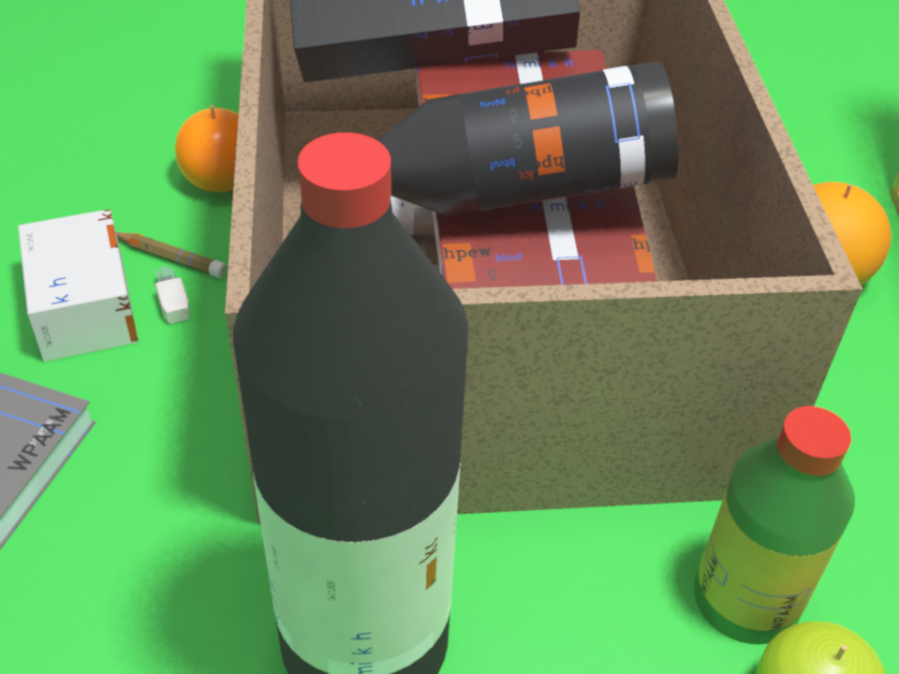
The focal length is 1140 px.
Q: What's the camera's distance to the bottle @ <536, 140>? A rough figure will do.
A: 62 cm.
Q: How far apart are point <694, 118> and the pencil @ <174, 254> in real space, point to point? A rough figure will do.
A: 36 cm.
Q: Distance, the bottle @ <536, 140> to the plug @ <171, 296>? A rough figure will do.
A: 27 cm.
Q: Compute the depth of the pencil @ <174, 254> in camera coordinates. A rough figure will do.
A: 78 cm.
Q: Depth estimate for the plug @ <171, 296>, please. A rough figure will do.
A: 74 cm.
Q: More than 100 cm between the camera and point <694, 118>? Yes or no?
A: No.
